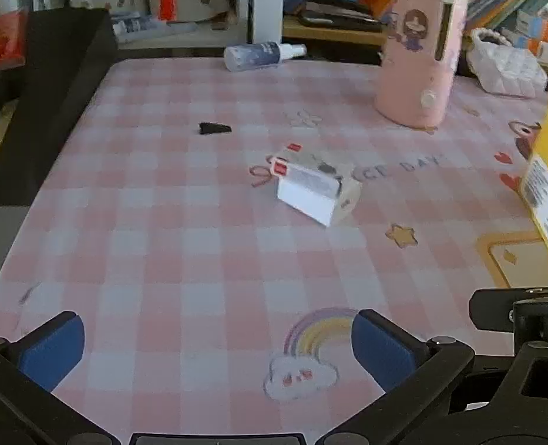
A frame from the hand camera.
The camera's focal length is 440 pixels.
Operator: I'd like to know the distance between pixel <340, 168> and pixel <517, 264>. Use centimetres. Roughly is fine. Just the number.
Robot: 17
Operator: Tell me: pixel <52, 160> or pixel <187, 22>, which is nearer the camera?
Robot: pixel <52, 160>
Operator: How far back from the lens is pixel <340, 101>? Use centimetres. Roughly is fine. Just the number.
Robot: 50
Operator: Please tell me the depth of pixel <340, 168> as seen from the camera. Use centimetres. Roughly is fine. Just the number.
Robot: 32
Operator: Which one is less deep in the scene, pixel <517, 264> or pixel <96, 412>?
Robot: pixel <96, 412>
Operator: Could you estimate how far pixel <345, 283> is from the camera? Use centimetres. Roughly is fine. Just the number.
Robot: 29
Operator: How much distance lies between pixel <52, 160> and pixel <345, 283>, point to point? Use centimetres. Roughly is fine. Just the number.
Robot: 29
